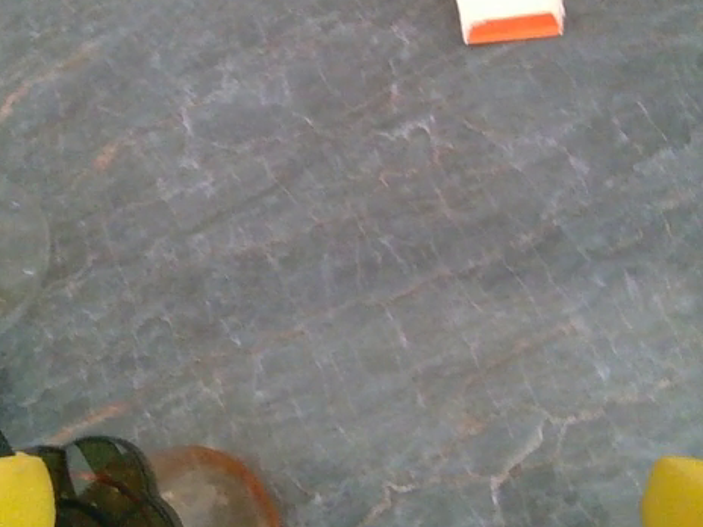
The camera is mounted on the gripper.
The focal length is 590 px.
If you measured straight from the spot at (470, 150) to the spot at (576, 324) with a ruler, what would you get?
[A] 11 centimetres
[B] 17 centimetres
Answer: [A] 11 centimetres
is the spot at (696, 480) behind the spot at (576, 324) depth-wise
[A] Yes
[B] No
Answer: [B] No
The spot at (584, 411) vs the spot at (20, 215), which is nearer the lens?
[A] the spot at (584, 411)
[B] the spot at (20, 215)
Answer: [A] the spot at (584, 411)
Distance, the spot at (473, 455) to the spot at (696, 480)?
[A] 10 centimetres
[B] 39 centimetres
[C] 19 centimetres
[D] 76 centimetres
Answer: [C] 19 centimetres
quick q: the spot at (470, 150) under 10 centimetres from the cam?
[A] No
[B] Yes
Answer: [A] No
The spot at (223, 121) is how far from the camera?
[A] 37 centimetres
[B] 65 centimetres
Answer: [A] 37 centimetres
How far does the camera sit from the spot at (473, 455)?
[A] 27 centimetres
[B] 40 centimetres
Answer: [A] 27 centimetres
